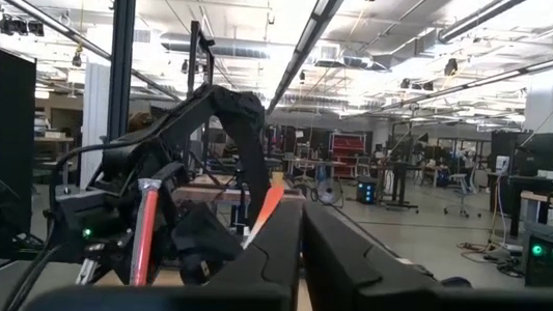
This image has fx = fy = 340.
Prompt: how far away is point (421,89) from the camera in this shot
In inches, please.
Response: 191.6 in.

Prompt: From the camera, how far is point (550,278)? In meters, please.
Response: 2.874 m.

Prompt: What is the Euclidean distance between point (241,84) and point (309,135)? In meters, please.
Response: 1.265 m.

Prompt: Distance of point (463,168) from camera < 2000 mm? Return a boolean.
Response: False

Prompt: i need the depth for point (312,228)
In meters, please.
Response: 0.089 m.

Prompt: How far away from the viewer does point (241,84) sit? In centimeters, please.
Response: 502.2 cm.

